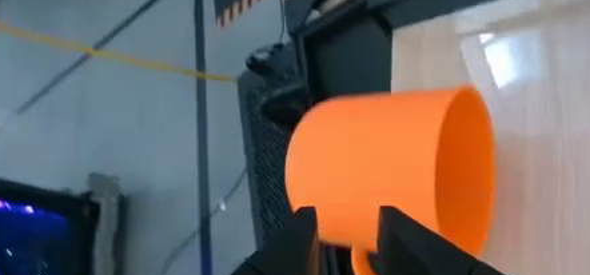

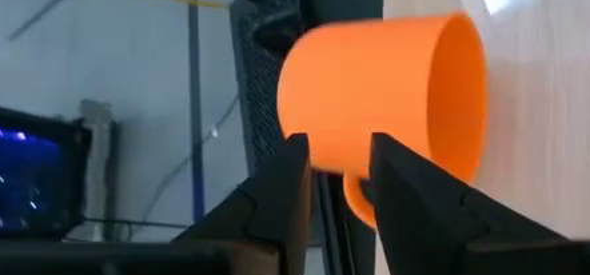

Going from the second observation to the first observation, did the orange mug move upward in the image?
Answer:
no
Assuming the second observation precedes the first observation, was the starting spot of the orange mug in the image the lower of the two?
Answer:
no
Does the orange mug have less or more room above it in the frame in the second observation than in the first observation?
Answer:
less
